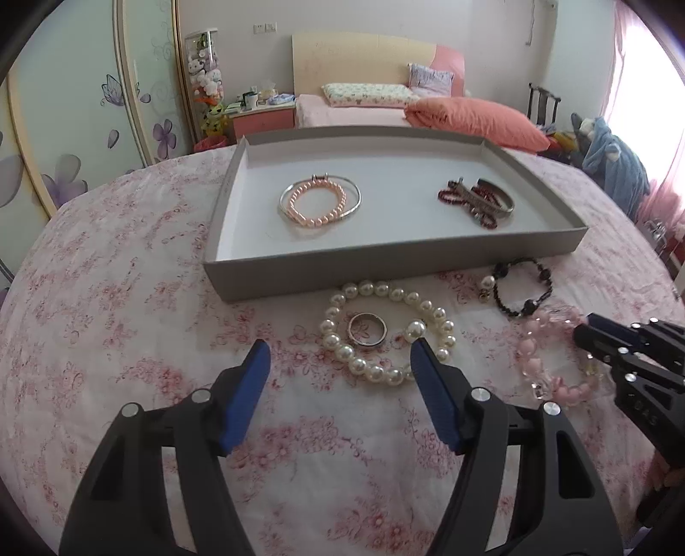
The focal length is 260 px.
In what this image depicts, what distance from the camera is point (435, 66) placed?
5.162ft

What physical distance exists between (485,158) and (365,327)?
0.313 m

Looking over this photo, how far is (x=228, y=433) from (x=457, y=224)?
0.214m

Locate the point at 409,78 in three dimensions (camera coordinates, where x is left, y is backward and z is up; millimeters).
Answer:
(-555, -1652, 1654)

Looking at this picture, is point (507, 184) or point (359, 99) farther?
point (359, 99)

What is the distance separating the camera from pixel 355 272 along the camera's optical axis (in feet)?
0.492

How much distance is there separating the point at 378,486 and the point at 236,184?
9.58 inches

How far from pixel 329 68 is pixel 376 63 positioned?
373 millimetres

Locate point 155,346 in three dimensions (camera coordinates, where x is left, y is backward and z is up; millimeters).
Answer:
(114, -127, -41)

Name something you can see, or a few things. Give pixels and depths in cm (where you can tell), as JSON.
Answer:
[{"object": "grey tray", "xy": [385, 261], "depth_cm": 14.7}, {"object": "ring", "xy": [367, 328]}, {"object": "pearl bracelet", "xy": [388, 332]}]

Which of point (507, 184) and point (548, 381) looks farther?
point (507, 184)

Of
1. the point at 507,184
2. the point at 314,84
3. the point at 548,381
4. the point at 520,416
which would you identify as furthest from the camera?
the point at 314,84

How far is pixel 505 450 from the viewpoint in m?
0.048

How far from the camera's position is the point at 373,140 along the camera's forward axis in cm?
28.3

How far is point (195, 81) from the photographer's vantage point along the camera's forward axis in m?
1.270

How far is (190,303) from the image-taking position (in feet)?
0.490

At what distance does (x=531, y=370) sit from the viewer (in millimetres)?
122

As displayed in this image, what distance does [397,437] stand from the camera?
0.342 ft
